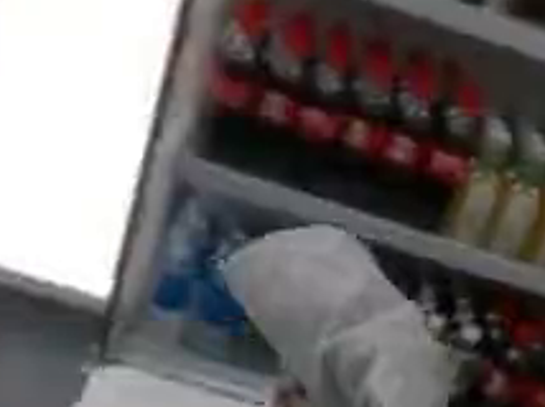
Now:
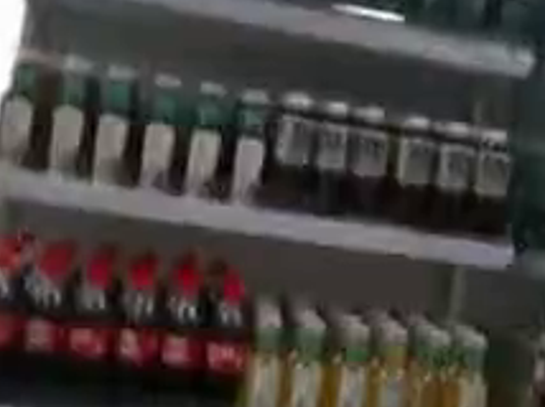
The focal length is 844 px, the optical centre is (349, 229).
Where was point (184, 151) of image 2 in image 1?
out of view
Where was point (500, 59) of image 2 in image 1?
out of view
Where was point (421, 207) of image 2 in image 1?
out of view
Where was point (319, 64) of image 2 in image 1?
out of view
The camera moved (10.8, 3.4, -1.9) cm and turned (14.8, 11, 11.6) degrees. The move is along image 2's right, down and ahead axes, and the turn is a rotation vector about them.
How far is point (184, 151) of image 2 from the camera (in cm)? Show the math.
Match in image 1: out of view, so can't triangulate
Depth by eye ≈ 137.6 cm
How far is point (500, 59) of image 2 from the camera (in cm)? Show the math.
Match in image 1: out of view, so can't triangulate
Depth by eye ≈ 149.9 cm
